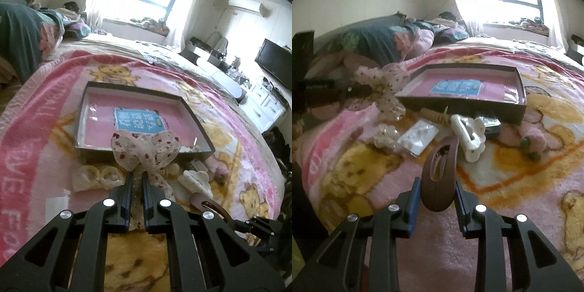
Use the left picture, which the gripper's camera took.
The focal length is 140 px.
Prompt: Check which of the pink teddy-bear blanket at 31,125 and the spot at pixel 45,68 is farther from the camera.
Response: spot at pixel 45,68

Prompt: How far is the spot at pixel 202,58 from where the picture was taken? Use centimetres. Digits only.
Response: 191

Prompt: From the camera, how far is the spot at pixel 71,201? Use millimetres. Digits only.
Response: 164

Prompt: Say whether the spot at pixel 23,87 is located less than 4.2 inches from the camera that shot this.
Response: No.

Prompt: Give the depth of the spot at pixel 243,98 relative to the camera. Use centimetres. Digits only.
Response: 139

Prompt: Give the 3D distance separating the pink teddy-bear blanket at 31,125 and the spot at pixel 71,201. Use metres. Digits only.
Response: 0.19

